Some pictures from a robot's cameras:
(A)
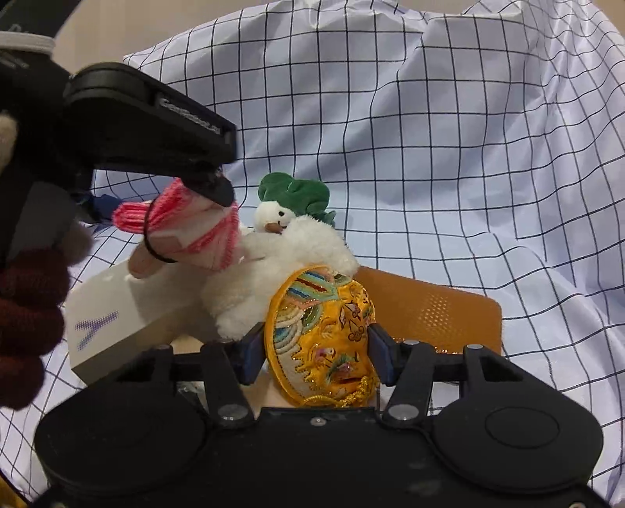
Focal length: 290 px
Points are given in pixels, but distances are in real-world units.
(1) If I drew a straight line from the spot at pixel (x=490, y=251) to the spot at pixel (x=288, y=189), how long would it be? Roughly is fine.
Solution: About 229 millimeters
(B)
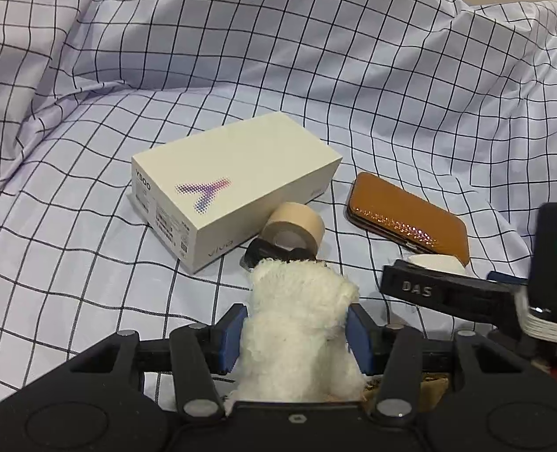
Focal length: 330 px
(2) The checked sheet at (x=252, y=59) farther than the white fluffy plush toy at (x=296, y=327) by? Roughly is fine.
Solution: About 288 millimeters
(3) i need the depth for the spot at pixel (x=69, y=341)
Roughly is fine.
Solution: About 185 millimeters
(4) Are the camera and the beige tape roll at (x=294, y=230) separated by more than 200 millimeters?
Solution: Yep
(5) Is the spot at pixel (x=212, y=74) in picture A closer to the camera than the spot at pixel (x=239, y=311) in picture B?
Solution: Nope
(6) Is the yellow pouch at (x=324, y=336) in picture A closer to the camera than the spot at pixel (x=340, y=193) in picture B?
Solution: Yep
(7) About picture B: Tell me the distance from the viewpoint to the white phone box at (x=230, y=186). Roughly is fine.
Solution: About 244 millimeters
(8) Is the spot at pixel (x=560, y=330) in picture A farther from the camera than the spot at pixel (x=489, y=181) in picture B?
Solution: Nope
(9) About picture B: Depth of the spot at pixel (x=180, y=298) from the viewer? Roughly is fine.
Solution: About 227 millimeters
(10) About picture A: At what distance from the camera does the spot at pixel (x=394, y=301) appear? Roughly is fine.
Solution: About 220 millimeters
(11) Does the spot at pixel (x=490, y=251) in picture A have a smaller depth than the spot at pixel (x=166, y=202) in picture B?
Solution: Nope
